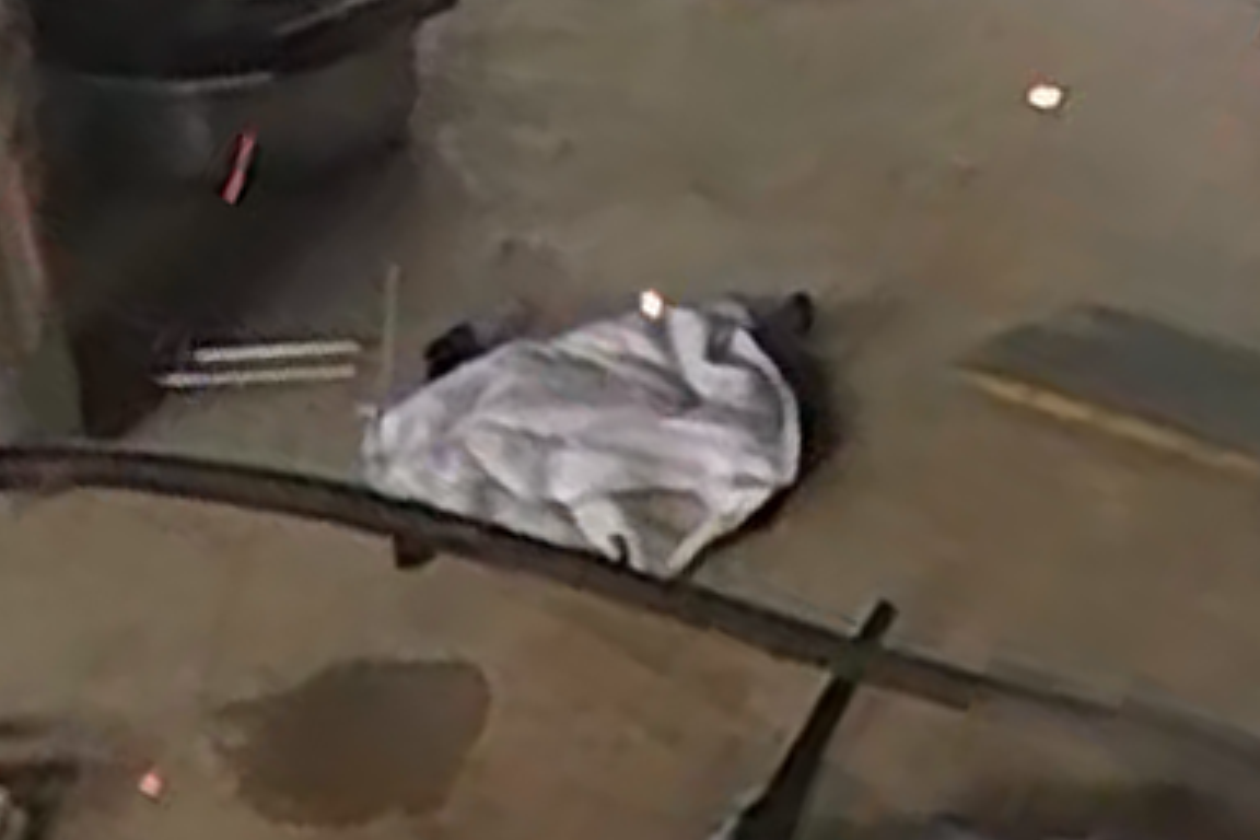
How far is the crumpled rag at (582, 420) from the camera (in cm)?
88.7
